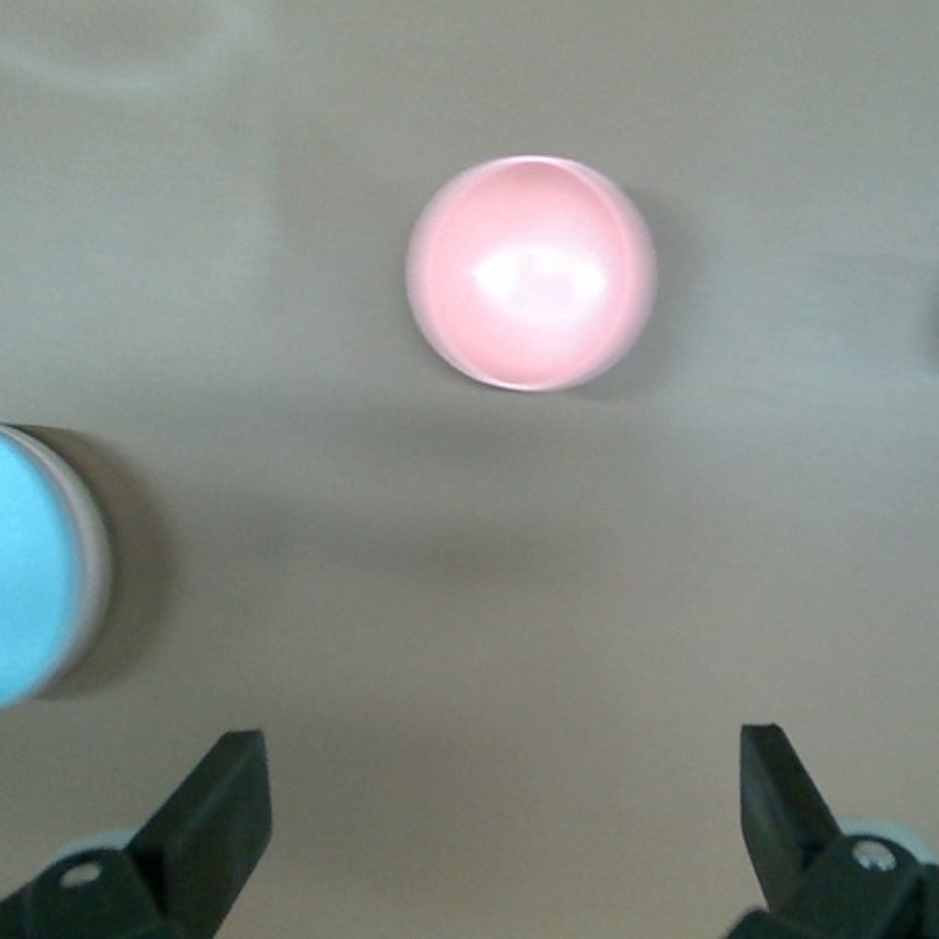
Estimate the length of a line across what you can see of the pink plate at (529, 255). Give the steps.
True size ≈ 13.7 cm
Edges: (531, 156), (531, 390)
Apparent size = 390 − 156 = 234 px
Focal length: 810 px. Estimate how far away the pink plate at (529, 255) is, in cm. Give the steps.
Distance = focal length × true size ÷ apparent size = 810 × 13.7 ÷ 234 = 47.4 cm
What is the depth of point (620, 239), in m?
0.478
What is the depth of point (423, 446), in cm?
53.8
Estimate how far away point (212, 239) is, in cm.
54.4
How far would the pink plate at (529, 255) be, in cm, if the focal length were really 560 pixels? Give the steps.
Distance = focal length × true size ÷ apparent size = 560 × 13.7 ÷ 234 = 32.8 cm
